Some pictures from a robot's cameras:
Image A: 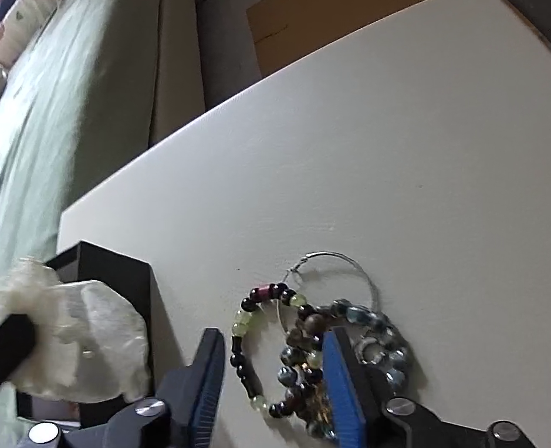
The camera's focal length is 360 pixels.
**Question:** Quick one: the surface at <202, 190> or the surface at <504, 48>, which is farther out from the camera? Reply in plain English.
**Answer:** It's the surface at <202, 190>.

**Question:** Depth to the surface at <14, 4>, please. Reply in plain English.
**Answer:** Looks like 113.8 centimetres.

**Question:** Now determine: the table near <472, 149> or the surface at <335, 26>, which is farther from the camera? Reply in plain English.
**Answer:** The surface at <335, 26>, it's more distant.

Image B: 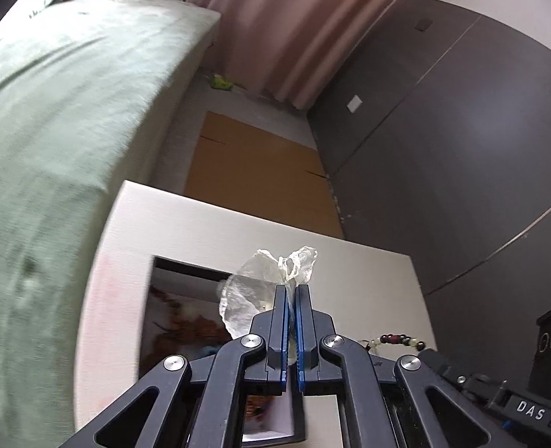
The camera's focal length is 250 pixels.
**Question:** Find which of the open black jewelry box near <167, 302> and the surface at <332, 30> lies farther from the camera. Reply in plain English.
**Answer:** The more distant is the surface at <332, 30>.

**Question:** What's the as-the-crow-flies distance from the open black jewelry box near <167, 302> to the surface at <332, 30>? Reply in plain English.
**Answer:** About 154.0 centimetres.

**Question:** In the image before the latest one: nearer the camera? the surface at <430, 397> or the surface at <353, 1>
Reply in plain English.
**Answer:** It's the surface at <430, 397>.

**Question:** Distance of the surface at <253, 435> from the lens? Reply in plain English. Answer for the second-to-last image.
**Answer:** That's 16.0 centimetres.

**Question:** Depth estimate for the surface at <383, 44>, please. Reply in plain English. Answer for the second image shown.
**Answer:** I'd say 100.8 centimetres.

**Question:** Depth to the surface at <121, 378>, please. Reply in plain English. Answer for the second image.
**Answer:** That's 12.7 centimetres.

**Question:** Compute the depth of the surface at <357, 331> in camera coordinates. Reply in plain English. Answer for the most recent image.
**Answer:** Around 25.4 centimetres.

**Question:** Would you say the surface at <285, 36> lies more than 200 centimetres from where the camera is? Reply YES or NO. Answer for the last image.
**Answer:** NO

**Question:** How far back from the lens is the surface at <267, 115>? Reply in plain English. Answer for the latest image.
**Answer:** 139.1 centimetres or so.

